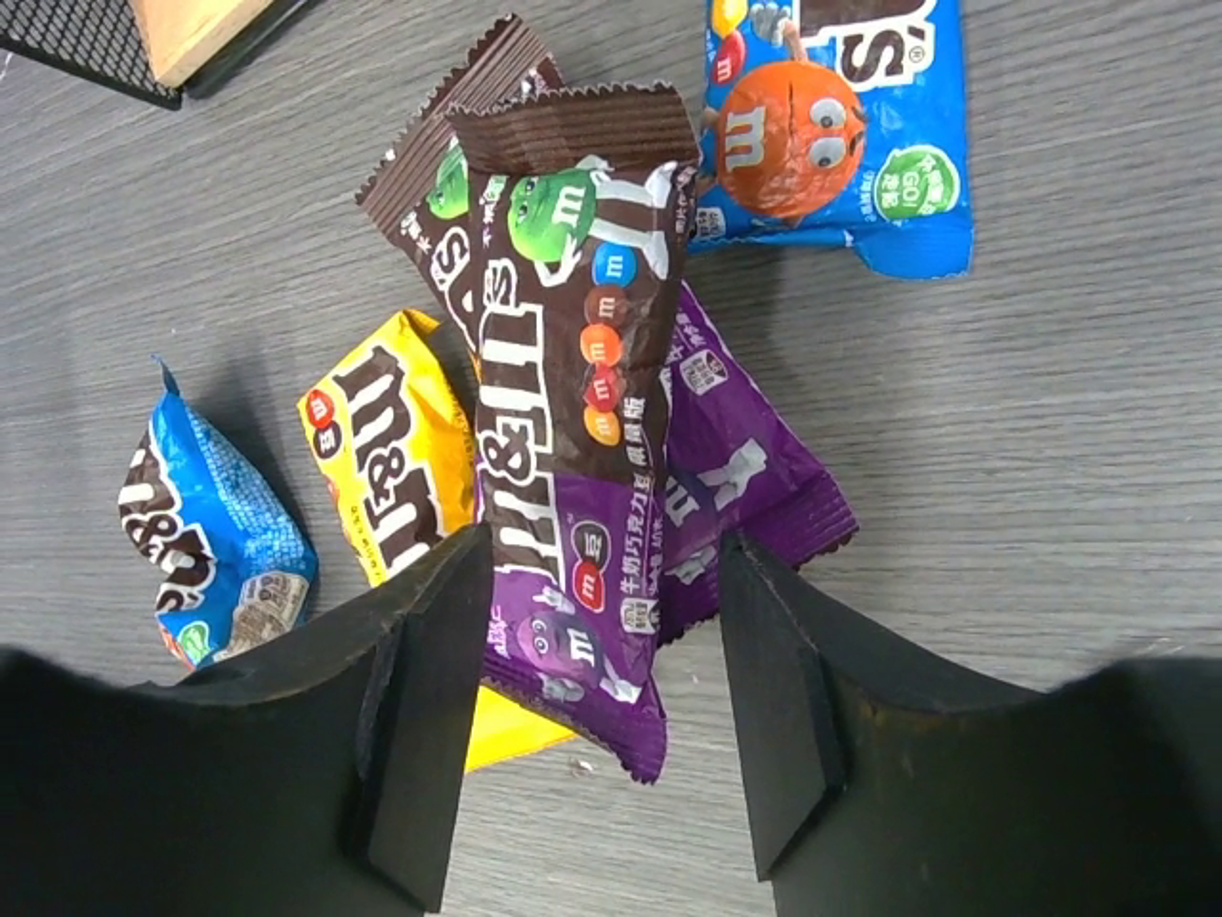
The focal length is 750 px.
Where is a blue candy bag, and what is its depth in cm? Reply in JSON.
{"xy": [201, 514], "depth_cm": 24.0}
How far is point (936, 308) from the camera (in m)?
0.165
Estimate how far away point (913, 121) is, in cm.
14.7
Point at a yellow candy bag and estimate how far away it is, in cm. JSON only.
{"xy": [384, 421], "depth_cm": 20.8}
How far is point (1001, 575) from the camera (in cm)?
16.6
